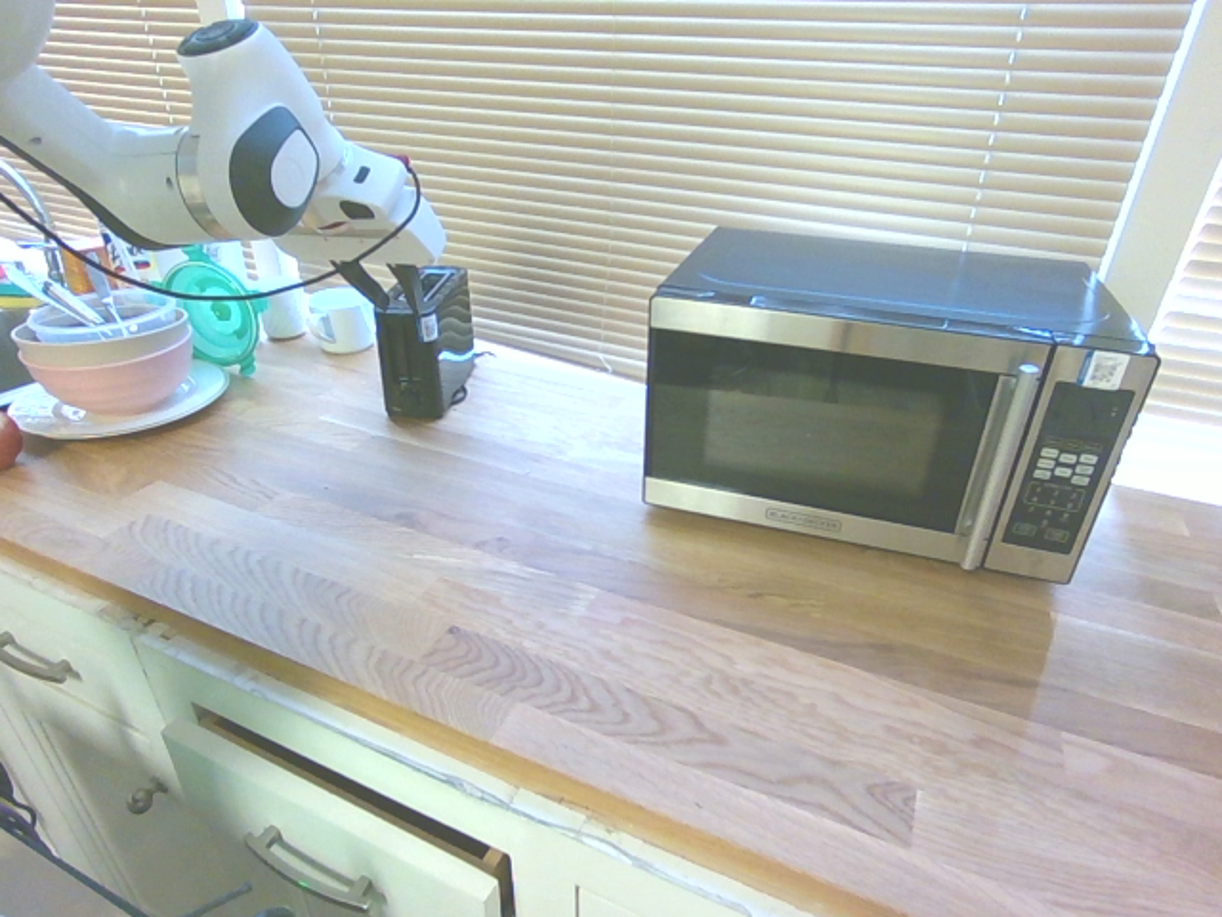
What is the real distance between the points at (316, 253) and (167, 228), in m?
0.205
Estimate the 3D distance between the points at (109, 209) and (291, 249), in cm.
22.2
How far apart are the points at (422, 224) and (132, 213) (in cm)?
24.5
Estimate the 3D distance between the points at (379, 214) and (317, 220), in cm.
6.7
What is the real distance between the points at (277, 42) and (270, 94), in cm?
4.6
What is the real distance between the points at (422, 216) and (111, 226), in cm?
26.3
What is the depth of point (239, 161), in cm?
58.6
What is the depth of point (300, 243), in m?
0.817
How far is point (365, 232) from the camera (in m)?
0.773
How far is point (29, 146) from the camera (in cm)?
54.6
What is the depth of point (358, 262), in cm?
85.6
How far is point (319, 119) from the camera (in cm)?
67.6
